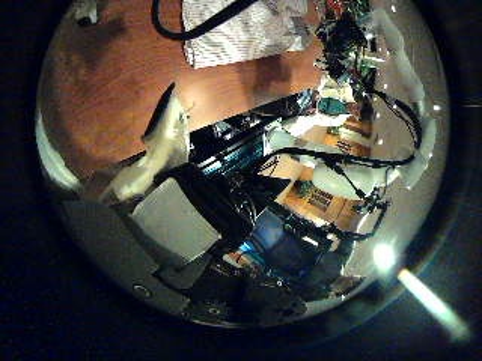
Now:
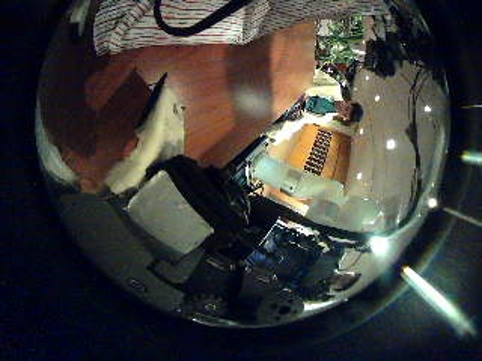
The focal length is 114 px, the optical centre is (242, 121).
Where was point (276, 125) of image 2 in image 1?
[289, 119]
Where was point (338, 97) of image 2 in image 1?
[350, 98]
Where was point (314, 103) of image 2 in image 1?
[327, 104]
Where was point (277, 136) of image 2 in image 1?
[292, 129]
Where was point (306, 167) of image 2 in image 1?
hidden
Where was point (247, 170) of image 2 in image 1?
[264, 138]
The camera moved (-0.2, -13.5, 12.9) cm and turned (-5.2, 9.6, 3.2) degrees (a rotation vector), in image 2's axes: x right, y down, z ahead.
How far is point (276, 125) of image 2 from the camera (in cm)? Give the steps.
Match in image 1: (289, 119)
Lens distortion: small
Without the rotation = (289, 119) rotated by (5.2, -9.6, -3.2) degrees = (268, 107)
Disparity in y = 107 - 125 = -18 px
Pixels from centre = 107 - 121 = -14 px
Depth = (focal length * move down - pixels from centre * move ahead) / disparity = (114 * (-13.5) - (-14) * 12.9) / (-18) = (-1539 - (-180.6)) / (-18) = -1358.4 / (-18) = 75.5 cm
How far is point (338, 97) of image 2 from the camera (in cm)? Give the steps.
Match in image 1: (350, 98)
Lens distortion: too large to triangulate
Estimated depth ≈ 85.8 cm
